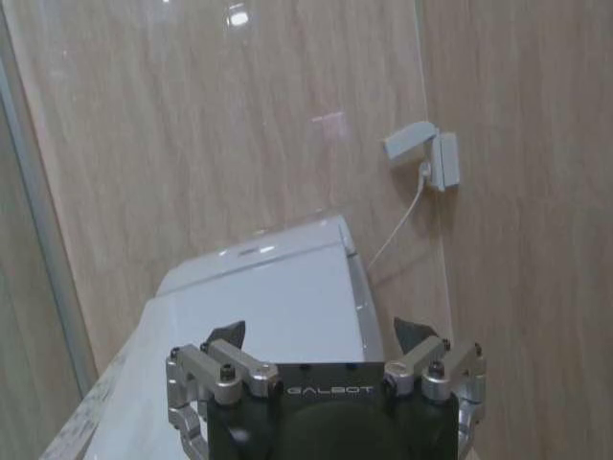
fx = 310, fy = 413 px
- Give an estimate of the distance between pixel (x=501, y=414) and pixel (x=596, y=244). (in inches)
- Straight line: 16.0 inches.
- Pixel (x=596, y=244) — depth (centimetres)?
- Roughly 36.3 centimetres.
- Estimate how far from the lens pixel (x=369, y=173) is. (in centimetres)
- The camera is 83.6 centimetres from pixel (x=369, y=173).
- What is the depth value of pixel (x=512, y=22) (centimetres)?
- Somewhere near 44.8 centimetres.
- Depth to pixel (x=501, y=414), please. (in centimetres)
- Somewhere near 65.1 centimetres.
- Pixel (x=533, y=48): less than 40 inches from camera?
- yes
